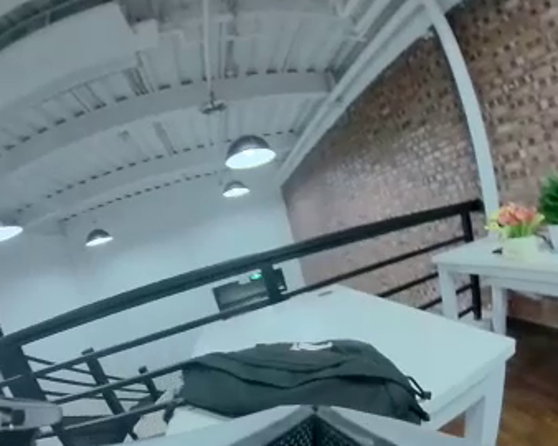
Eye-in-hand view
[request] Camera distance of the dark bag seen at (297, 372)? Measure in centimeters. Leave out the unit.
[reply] 32
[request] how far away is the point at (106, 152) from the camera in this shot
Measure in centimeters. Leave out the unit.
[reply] 352
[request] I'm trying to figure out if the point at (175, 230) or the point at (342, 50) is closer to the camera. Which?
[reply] point at (342, 50)
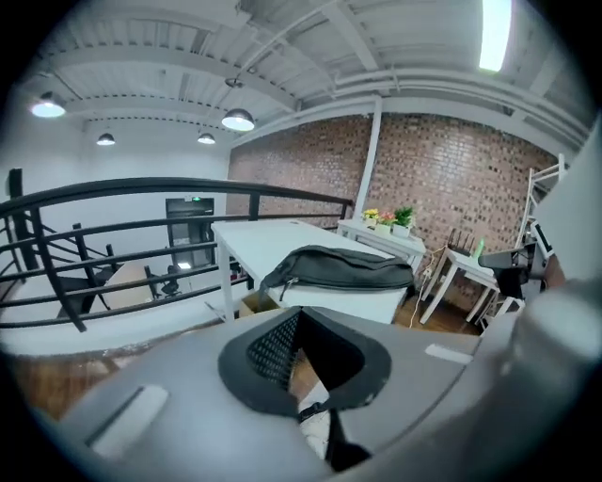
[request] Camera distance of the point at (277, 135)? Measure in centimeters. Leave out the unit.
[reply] 303
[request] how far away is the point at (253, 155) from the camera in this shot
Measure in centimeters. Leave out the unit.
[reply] 384
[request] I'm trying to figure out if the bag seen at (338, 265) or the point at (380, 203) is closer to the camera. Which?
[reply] bag seen at (338, 265)
